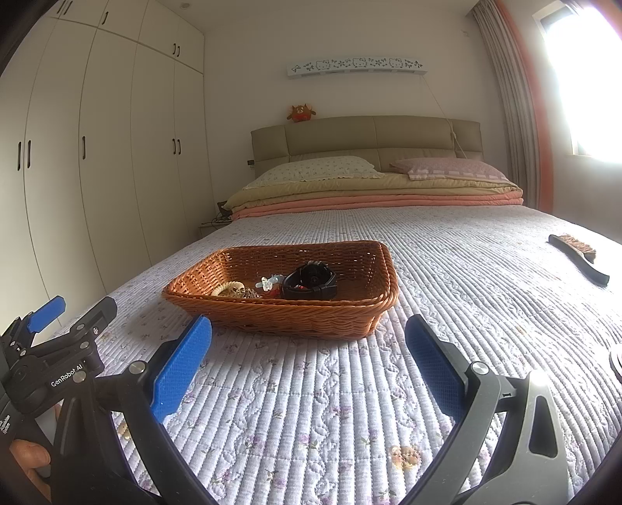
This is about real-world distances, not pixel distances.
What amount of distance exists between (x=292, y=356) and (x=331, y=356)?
0.131 feet

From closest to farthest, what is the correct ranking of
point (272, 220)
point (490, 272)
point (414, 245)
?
point (490, 272)
point (414, 245)
point (272, 220)

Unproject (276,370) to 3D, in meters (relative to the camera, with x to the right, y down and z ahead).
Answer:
(-0.032, 0.115, 0.213)

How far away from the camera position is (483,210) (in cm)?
93.9

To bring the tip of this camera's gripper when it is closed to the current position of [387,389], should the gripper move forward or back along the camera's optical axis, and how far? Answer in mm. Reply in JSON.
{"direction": "forward", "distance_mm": 45}

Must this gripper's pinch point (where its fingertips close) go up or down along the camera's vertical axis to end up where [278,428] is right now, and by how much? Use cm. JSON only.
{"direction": "down", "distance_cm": 10.0}

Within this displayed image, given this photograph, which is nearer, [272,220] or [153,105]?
[272,220]

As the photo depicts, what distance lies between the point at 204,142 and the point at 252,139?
1.688 feet

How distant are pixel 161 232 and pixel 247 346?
1480mm

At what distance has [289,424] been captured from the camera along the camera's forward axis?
5.99 inches

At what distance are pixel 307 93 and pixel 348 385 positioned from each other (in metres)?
2.052

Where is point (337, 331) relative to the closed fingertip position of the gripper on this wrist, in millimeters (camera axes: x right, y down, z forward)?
(27, 45, 110)

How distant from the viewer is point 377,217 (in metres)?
0.895

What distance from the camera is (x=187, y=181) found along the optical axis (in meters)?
1.664

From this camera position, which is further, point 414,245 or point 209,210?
point 209,210

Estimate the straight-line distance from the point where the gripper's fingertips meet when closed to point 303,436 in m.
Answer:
0.101

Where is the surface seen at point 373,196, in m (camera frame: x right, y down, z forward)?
(0.314, -0.278, 1.144)

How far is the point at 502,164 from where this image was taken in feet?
5.031

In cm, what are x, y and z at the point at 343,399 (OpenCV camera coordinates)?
(2.8, 12.2, 17.2)

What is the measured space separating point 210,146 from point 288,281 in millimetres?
2092

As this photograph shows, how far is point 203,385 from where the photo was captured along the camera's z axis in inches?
7.59

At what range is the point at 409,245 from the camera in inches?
20.98

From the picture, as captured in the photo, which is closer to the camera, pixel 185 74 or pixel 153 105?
pixel 153 105

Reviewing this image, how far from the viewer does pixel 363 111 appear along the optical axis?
1.648m

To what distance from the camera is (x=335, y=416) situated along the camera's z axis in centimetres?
15.5

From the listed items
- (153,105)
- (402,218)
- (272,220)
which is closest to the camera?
(402,218)

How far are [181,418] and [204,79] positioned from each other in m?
2.559
